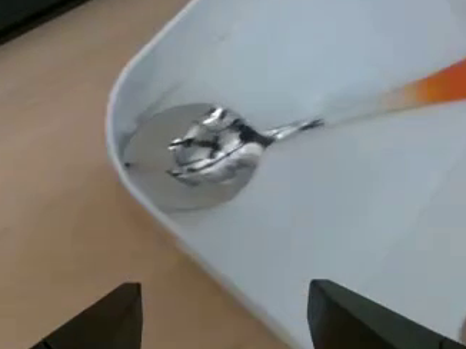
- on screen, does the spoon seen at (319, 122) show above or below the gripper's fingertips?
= above
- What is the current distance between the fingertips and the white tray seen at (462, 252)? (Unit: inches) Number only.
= 6.3
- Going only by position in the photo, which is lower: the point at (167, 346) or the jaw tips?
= the point at (167, 346)
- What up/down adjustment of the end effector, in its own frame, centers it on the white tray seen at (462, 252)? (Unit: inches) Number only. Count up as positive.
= -1.3
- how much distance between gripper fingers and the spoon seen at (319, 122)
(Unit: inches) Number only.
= 4.9
